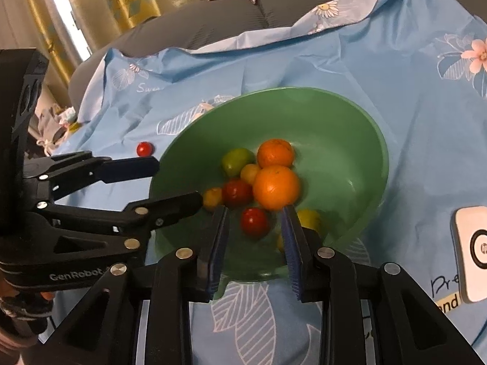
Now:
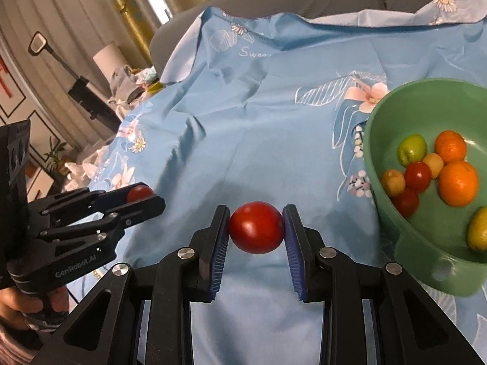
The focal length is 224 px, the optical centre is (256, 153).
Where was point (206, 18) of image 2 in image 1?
[109, 60]
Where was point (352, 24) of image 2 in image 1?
[231, 48]
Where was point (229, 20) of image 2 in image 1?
[126, 60]
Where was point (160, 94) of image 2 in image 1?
[77, 133]
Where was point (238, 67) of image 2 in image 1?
[134, 102]
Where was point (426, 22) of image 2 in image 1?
[305, 32]
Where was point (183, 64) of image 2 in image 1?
[94, 104]
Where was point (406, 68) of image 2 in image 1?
[266, 84]
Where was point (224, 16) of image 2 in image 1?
[122, 57]
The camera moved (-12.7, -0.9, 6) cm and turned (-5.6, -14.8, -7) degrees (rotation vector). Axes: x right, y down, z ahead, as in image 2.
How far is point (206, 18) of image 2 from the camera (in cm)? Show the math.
In image 1: (109, 60)
Lens distortion: too large to triangulate
Estimated depth ≈ 54.4 cm
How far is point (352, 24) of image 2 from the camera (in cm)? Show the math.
In image 1: (231, 48)
Lens distortion: too large to triangulate
Estimated depth ≈ 44.0 cm
